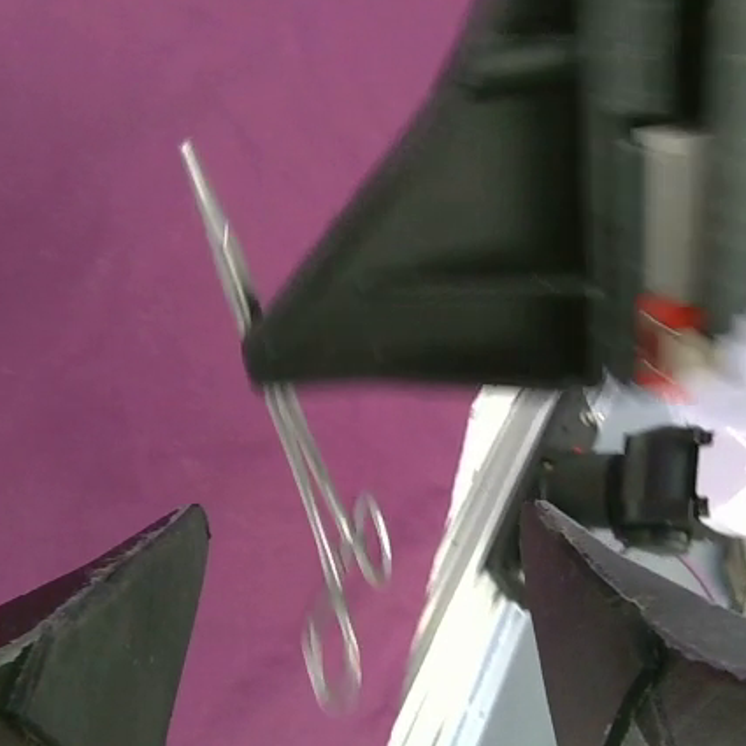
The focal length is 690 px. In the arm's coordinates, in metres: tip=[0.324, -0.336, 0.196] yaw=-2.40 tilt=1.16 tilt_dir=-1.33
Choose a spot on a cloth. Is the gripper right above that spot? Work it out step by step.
Cloth: pixel (37, 390)
Going straight down, the gripper lands at: (36, 485)
Error right in the picture ≈ -0.001 m
Error up in the picture ≈ 0.037 m
Picture right, in the arm's axes = (cos(yaw), sin(yaw)) = (cos(-2.40), sin(-2.40)) = (-0.737, -0.675)
Picture up, in the arm's axes = (-sin(yaw), cos(yaw)) = (0.675, -0.737)
Move = error right * picture right + error up * picture up = -0.001 * (-0.737, -0.675) + 0.037 * (0.675, -0.737) = (0.026, -0.027) m
New position = tip + move = (0.324, -0.336) + (0.026, -0.027) = (0.350, -0.363) m
Distance to move = sqrt(0.026^2 + (-0.027)^2) = 0.037 m
Lined up (within 0.02 m)? 0.037 >= 0.02, so no
